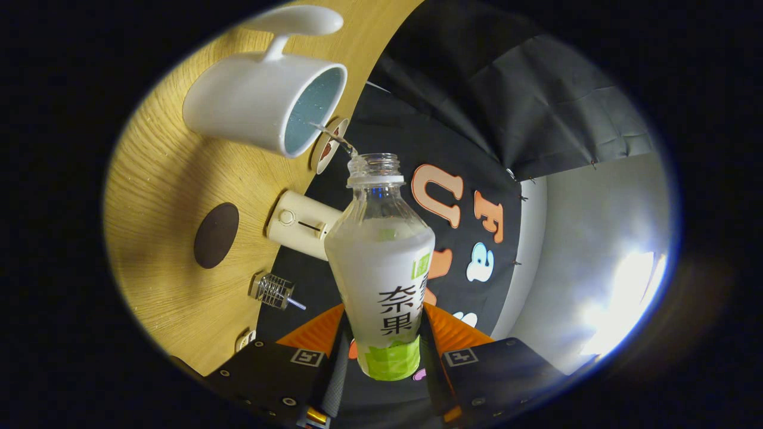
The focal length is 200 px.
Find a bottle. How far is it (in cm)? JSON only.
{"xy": [380, 239], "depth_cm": 8.3}
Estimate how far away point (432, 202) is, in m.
0.845
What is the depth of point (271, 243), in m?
0.417
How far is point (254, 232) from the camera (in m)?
0.311
